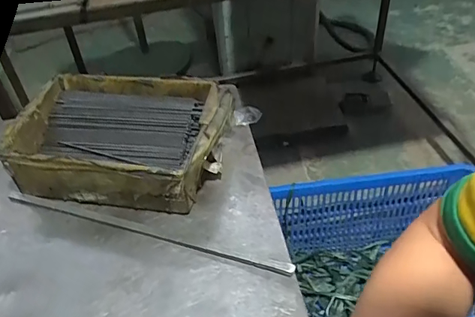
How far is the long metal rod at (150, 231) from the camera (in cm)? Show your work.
Edge pixels: (10, 195), (294, 272)
Real size ~ 33.7 cm
Size in pixels = sqrt((294 - 10)**2 + (272 - 195)**2) = 294 px
Focal length ~ 440 px
Depth = focal length * real size / size in pixels = 440 * 33.7 / 294 = 50.4 cm
